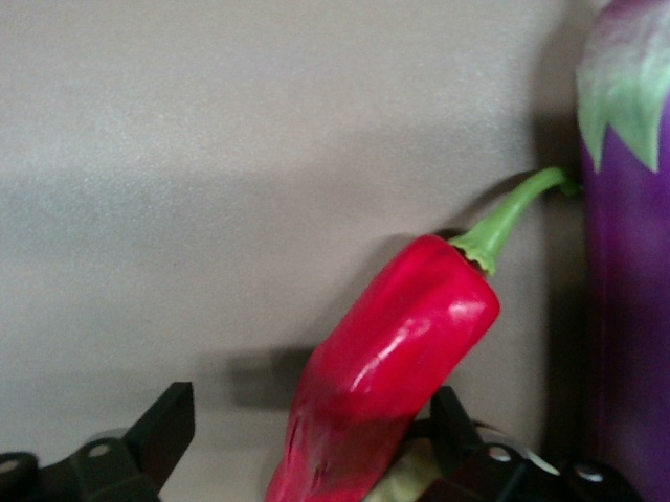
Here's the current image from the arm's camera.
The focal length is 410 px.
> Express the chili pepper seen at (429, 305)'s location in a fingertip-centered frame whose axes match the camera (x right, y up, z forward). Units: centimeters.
(3.6, 4.8, -5.2)
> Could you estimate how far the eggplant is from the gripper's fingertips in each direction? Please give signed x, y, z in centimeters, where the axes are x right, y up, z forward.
(8.1, 10.9, -6.5)
